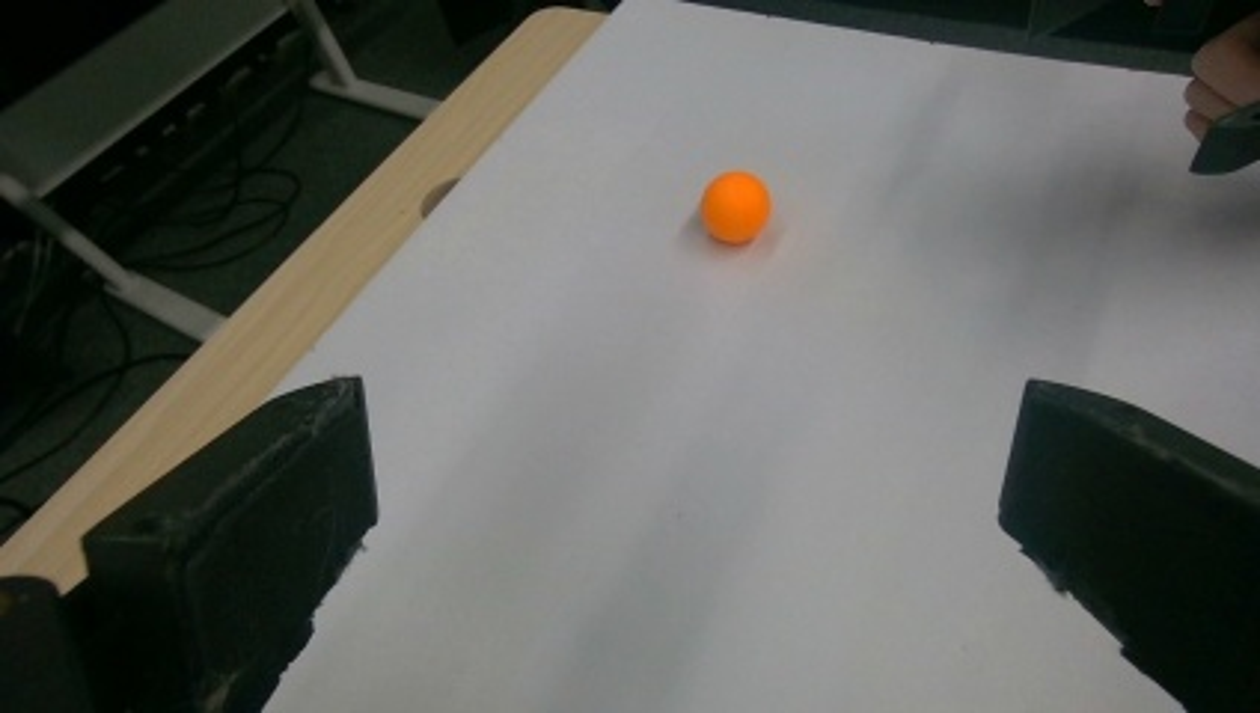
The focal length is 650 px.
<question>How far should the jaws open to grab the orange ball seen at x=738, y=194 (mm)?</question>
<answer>The breadth of the orange ball seen at x=738, y=194 is about 39 mm.</answer>
